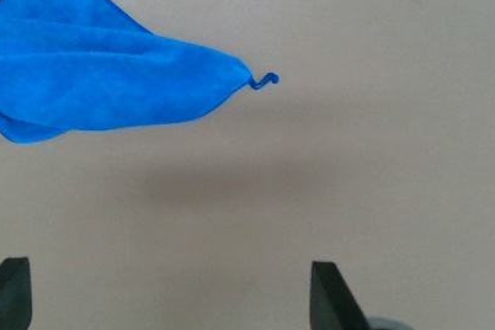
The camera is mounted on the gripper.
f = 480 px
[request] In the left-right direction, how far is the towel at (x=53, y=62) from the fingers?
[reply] left: 15.7 centimeters
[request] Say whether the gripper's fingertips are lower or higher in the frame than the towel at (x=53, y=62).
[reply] lower
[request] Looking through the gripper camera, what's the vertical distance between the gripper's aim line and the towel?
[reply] up: 5.6 centimeters
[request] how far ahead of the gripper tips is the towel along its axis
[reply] about 38.0 centimeters
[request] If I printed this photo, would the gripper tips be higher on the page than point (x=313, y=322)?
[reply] yes
